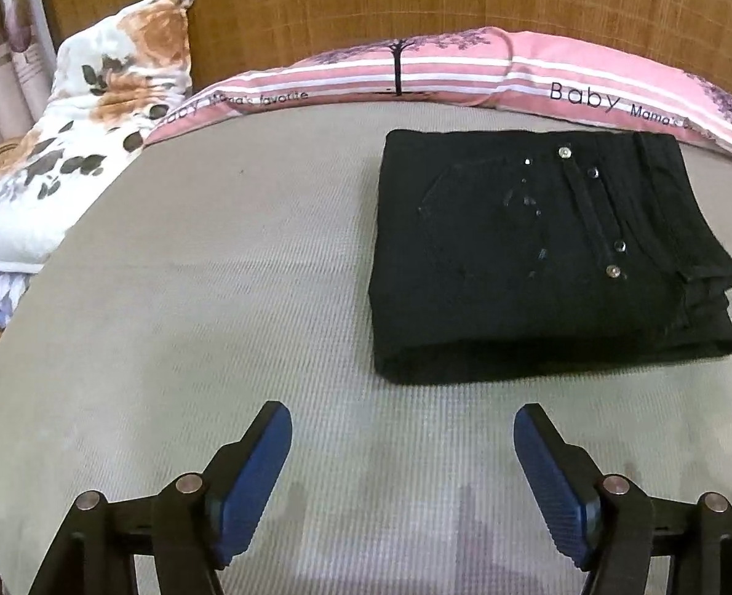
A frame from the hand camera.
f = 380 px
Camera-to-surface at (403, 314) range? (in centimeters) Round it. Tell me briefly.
20 cm from the camera.
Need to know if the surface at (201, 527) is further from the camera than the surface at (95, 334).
No.
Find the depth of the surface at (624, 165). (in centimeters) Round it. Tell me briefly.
That's 22 cm.
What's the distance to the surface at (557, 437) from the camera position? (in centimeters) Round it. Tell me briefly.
It's 9 cm away.
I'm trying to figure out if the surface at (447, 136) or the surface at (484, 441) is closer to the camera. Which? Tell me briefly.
The surface at (484, 441).
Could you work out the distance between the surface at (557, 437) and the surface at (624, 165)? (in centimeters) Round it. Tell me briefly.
Roughly 24 cm.
